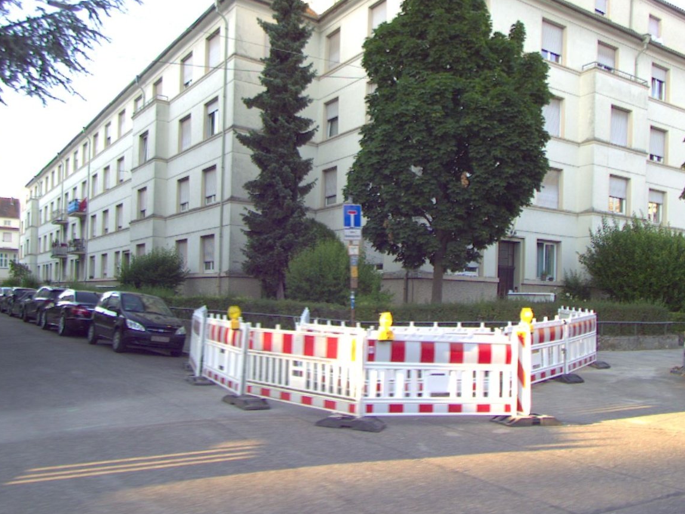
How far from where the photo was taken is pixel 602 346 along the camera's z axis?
1594 cm

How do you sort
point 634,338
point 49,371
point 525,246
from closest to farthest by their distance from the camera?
point 49,371, point 634,338, point 525,246

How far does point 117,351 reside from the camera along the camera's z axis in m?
13.5

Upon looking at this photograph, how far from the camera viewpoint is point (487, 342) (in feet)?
25.0

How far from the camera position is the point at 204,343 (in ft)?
32.3

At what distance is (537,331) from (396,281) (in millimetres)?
12043

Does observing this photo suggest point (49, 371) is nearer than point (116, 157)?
Yes

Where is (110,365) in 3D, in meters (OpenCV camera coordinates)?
(-4.51, 2.01, 11.11)

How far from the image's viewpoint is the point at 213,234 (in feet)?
85.0

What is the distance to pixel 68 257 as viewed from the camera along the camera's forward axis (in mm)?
50268

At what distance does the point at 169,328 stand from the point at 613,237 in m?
17.6

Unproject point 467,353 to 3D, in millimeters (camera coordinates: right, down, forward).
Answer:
(1571, 1181, 7475)

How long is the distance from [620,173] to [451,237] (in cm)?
1523

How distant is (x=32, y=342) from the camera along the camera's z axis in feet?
47.8

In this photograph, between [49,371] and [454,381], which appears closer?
[454,381]

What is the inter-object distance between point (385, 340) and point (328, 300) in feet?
25.7

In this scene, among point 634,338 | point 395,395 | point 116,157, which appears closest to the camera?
point 395,395

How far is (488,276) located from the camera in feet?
77.5

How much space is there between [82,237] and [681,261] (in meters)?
40.6

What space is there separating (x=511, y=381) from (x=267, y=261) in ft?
44.6

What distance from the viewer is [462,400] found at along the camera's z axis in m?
7.47

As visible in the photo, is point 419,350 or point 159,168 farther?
point 159,168

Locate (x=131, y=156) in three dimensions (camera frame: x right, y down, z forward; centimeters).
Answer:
(-1226, -559, 3385)
